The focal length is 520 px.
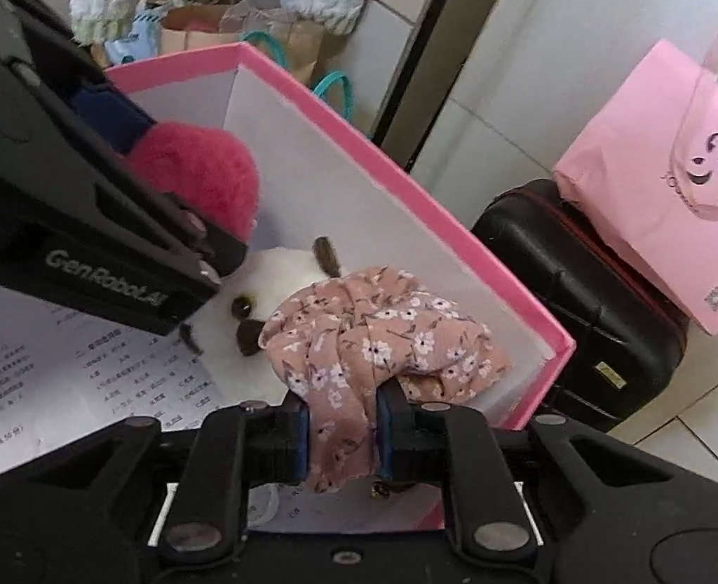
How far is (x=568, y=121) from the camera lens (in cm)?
74.2

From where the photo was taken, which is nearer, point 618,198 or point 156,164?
point 156,164

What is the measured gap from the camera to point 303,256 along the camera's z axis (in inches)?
8.55

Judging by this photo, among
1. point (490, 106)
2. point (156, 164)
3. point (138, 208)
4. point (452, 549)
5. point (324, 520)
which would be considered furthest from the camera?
point (490, 106)

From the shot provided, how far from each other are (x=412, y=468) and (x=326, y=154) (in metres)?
0.160

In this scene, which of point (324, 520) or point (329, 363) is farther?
point (324, 520)

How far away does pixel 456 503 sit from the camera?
0.066 meters

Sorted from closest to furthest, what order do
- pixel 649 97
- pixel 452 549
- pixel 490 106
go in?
1. pixel 452 549
2. pixel 649 97
3. pixel 490 106

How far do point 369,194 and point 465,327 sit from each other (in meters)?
0.093

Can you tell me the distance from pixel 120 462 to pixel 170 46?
3.133 ft

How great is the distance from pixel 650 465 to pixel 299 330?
3.58 inches

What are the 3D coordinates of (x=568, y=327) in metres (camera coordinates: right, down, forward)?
(0.276, 0.048, 0.650)

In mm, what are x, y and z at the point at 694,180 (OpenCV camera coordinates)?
(431, -137, 558)

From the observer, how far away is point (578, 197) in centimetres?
65.0

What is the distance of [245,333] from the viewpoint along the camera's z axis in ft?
0.649

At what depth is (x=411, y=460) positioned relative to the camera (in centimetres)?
9.6

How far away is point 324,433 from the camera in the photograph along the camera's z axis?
0.375 ft

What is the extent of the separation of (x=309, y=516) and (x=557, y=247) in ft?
1.795

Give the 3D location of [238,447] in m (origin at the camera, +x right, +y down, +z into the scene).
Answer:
(-0.020, 0.026, 0.083)

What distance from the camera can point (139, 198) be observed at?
0.111 m

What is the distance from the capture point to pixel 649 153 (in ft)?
1.904

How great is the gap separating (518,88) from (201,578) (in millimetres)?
848

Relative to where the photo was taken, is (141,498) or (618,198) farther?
(618,198)
